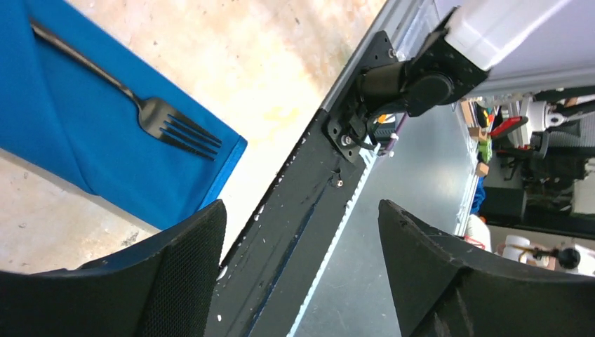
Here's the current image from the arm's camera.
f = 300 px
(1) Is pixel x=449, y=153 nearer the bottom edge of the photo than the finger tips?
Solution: No.
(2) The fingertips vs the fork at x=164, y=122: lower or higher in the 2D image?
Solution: The fingertips are lower in the 2D image.
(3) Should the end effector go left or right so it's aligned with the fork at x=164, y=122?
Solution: Pretty sure it's left.
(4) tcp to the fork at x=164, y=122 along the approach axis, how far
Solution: The fork at x=164, y=122 is 8.2 centimetres ahead.
